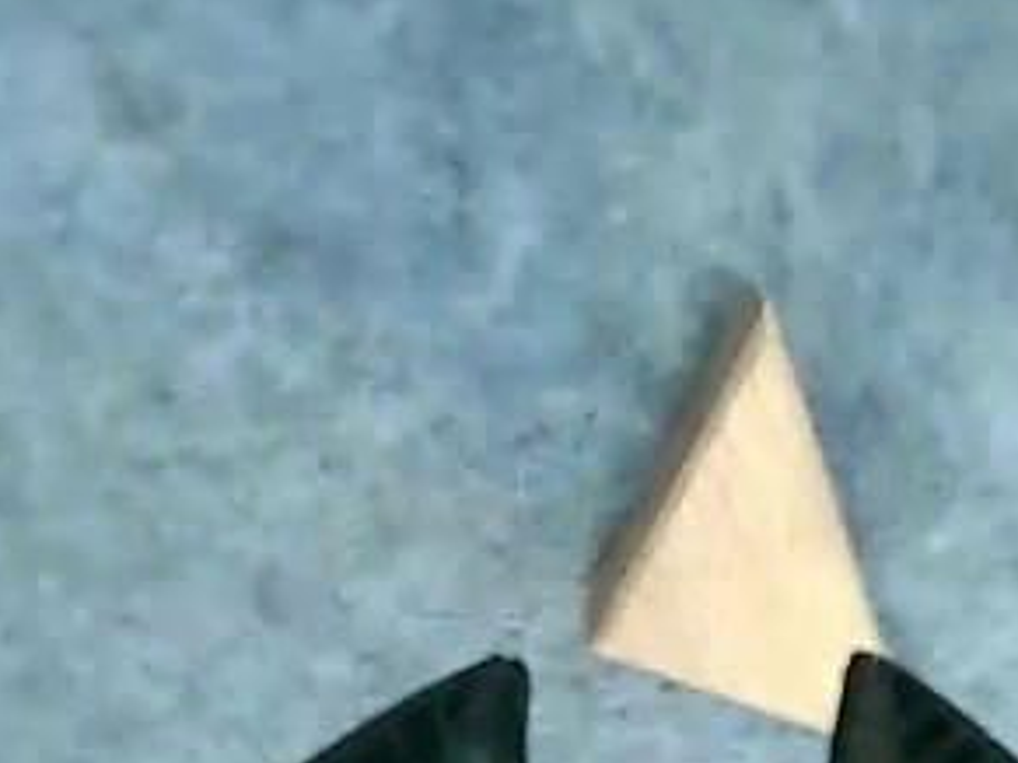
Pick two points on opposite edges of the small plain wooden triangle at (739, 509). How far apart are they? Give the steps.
True span ≈ 2.2 cm
Endpoints: (659, 466), (860, 574)
Apparent span = sqrt((860 - 659)^2 + (574 - 466)^2) = 228 px
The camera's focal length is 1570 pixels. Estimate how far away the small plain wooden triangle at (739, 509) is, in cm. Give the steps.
Depth = focal length * true span / apparent span = 1570 * 2.2 / 228 = 15.1 cm
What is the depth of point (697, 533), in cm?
14.3
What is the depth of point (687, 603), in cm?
14.6
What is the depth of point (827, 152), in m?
0.13
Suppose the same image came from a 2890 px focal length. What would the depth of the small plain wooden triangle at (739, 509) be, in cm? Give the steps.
Depth = focal length * true span / apparent span = 2890 * 2.2 / 228 = 27.9 cm
